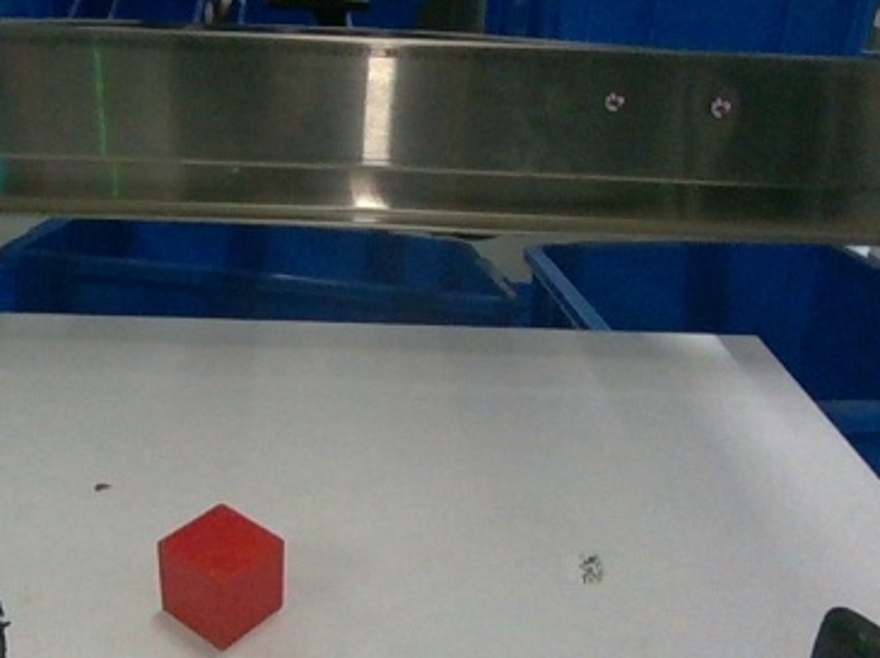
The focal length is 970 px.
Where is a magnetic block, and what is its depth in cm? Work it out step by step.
Position in the image: (223, 574)
Edge pixels: (169, 613), (275, 533)
Size in pixels = √((275 - 169)² + (613 - 533)²) = 133 px
Real size ≈ 5.3 cm
Depth = focal length × real size / size in pixels = 970 × 5.3 / 133 = 38.7 cm
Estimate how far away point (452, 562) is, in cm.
41.6
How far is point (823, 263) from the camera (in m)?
1.051
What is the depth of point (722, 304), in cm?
109.8
